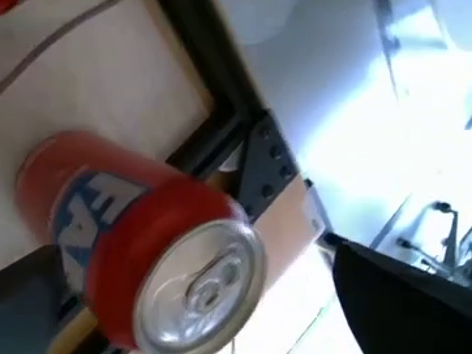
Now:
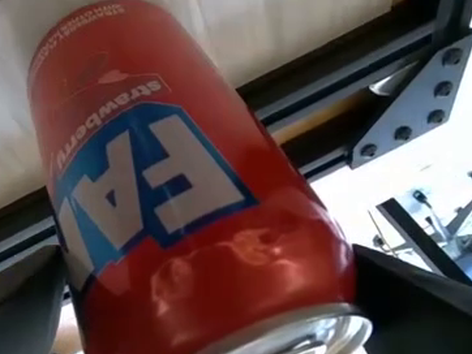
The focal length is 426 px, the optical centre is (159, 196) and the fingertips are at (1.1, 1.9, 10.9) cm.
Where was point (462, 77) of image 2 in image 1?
[282, 140]
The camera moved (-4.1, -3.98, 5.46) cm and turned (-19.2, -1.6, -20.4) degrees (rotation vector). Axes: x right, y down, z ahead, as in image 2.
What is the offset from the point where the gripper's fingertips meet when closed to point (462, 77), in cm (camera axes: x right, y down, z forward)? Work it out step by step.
Same point in image 1: (282, 140)
Lens distortion: small
With the camera's turn undone = (282, 140) rotated by (19.2, 1.6, 20.4) degrees = (346, 40)
Shift in x = 346 - 462 = -116 px
Pixels from centre = 346 - 159 = 187 px
Depth = (focal length × move right - pixels from centre × move ahead) / shift = (426 × (-4.1) - 187 × 5.46) / (-116) = (-1746.6 - 1021.02) / (-116) = -2767.62 / (-116) = 23.9 cm
Right of the camera ≈ 17.2 cm
Down from the camera ≈ -6.8 cm
Offset = (right, down, depth) - fingertips = (17.2, -6.8, 23.9) - (1.1, 1.9, 10.9) = (16.1, -8.7, 13.0) cm
Between the fingers? no
